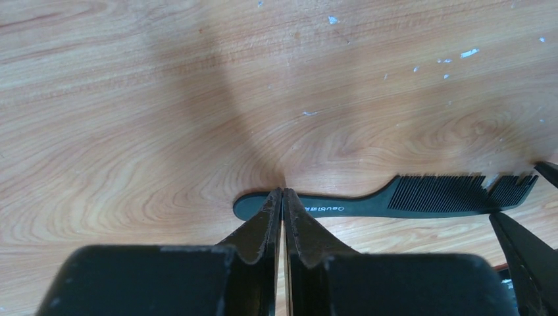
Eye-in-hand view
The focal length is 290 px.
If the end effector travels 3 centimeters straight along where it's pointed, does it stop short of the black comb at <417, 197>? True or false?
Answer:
false
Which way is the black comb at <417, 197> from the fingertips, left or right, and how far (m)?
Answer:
right by 0.086 meters
